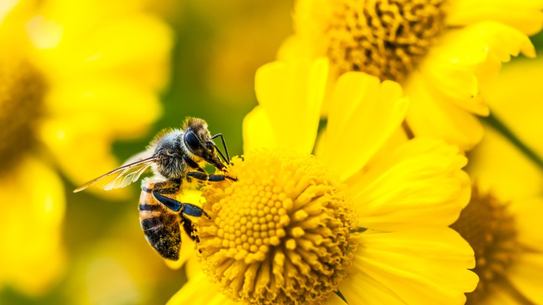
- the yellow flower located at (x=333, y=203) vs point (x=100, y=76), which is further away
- Point (x=100, y=76)
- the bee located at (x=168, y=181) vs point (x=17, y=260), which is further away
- Point (x=17, y=260)
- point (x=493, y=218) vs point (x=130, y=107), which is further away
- Point (x=130, y=107)
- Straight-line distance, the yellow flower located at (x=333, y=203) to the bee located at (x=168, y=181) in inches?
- Approximately 0.6 in
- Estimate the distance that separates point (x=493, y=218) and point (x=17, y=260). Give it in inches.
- Approximately 2.1 in
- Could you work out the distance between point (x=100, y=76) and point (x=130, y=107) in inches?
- Approximately 0.2 in
